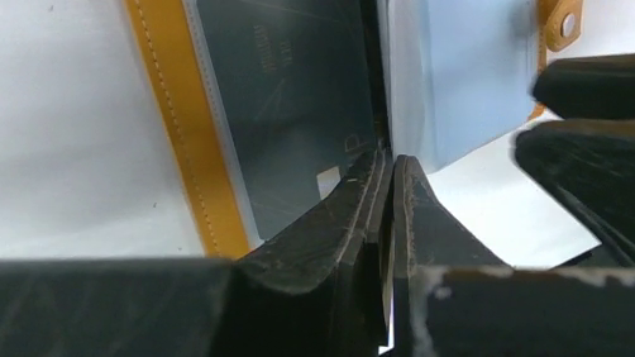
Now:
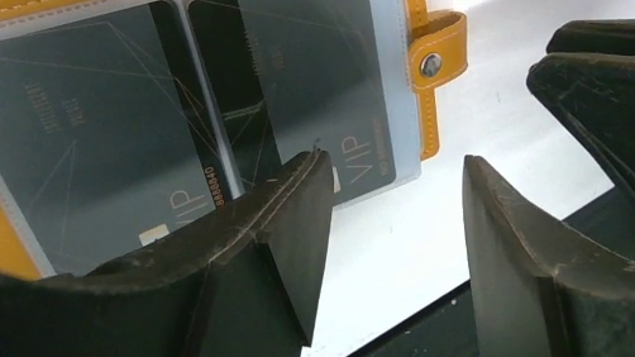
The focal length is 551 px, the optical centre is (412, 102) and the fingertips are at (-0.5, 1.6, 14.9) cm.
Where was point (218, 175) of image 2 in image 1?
[384, 121]
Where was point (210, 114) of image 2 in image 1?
[385, 64]
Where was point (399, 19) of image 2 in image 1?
out of view
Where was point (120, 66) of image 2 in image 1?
[326, 12]
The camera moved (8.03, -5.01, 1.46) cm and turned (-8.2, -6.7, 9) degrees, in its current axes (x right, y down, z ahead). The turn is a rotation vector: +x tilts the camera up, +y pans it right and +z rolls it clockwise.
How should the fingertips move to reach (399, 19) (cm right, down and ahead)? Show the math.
Match in image 1: out of view, so can't triangulate
Depth ≈ 20.1 cm
Right of the camera = (x - centre x) · depth / focal length = (399 - 412) · 20.1 / 551 = -0.5 cm
Down from the camera = (y - centre y) · depth / focal length = (19 - 102) · 20.1 / 551 = -3.0 cm
From the fingertips = (right, down, depth) - fingertips = (-0.5, -3.0, 20.1) - (-0.5, 1.6, 14.9) = (0.0, -4.6, 5.2) cm
Between the fingers? no
